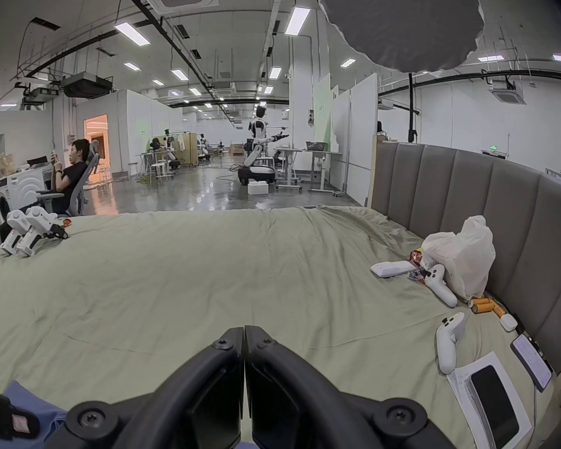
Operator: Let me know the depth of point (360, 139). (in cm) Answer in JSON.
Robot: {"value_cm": 272.2}
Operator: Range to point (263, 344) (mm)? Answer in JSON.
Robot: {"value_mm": 77}
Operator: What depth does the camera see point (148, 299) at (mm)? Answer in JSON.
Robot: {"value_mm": 369}
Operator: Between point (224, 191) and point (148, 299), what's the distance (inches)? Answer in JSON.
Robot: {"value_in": 133.9}
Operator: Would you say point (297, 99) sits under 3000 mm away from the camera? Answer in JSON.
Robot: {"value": false}
